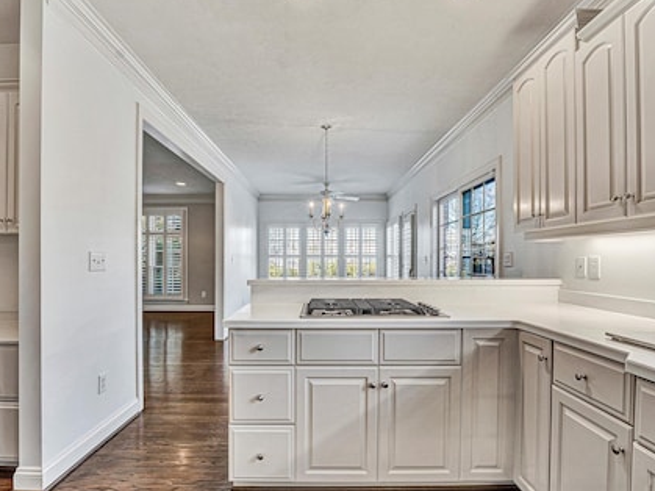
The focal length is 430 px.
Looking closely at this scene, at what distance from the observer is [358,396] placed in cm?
211

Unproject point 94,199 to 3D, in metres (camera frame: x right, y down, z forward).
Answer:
(-1.48, -0.29, 2.70)

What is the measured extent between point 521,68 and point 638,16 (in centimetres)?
97

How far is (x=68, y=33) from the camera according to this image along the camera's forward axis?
7.90 feet

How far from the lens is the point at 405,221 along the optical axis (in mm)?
7752

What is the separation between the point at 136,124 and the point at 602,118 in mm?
3006

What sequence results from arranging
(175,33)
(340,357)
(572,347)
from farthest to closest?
(175,33)
(340,357)
(572,347)

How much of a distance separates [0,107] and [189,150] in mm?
2233

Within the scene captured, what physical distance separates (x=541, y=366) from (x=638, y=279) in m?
0.76

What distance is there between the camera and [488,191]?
4158mm

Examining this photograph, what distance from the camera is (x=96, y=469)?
2392 millimetres

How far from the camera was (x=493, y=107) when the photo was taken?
3845 millimetres

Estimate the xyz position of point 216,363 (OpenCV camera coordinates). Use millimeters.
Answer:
(-1304, 1385, 4968)

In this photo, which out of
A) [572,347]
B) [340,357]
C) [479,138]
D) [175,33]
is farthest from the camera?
[479,138]

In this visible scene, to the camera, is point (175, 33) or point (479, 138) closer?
point (175, 33)

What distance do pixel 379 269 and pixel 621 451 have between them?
8537 millimetres

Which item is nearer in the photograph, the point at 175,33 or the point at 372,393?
the point at 372,393

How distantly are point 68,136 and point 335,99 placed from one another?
2.26 meters

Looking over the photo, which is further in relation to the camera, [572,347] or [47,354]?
[47,354]

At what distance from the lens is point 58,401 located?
227cm

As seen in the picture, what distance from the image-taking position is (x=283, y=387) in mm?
2088

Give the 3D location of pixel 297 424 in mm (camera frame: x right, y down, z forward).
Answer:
(-149, 881, 2091)

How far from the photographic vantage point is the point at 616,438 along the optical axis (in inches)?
56.3
